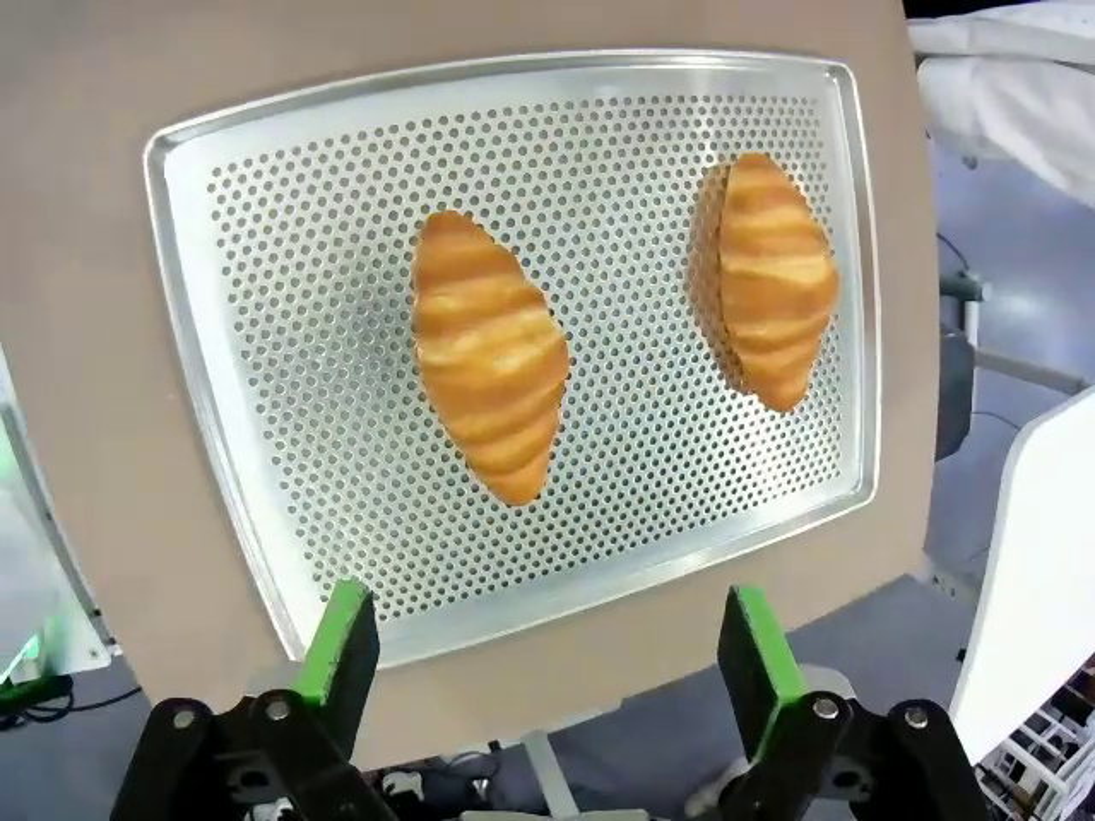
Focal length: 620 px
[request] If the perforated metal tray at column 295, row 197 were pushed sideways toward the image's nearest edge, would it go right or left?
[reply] Left
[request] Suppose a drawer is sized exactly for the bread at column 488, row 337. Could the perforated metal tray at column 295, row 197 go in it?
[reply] No
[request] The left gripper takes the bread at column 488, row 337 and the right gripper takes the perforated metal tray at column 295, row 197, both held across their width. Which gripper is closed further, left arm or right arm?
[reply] Left arm
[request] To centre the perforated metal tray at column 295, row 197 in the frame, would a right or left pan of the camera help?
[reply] Left
